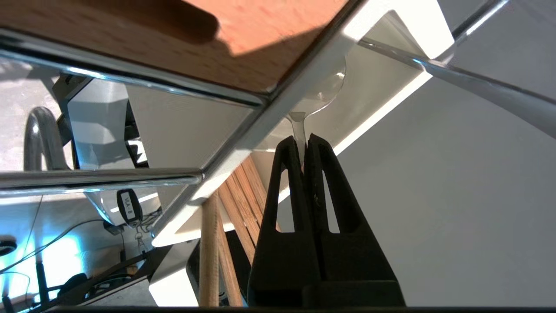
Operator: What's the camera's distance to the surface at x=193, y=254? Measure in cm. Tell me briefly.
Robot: Measured from the camera, the surface at x=193, y=254 is 43 centimeters away.
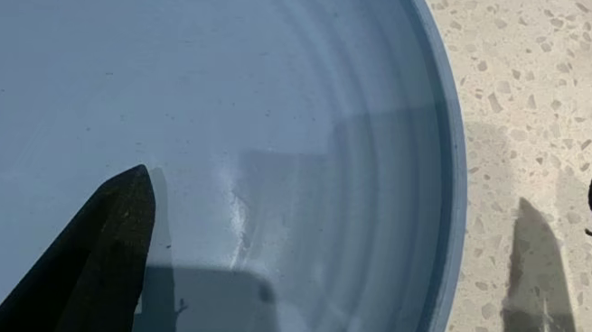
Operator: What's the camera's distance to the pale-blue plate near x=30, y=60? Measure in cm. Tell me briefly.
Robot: Measured from the camera, the pale-blue plate near x=30, y=60 is 16 centimeters away.
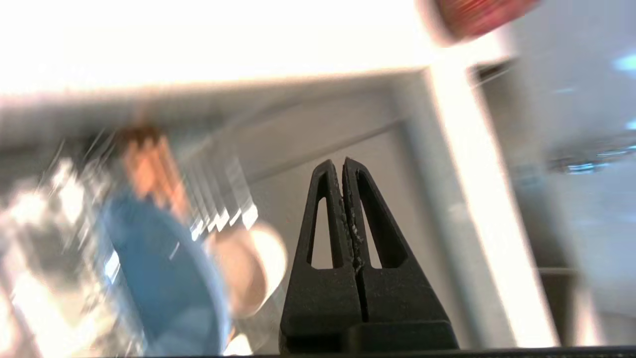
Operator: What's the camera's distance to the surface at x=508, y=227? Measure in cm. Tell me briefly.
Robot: Measured from the camera, the surface at x=508, y=227 is 36 centimeters away.
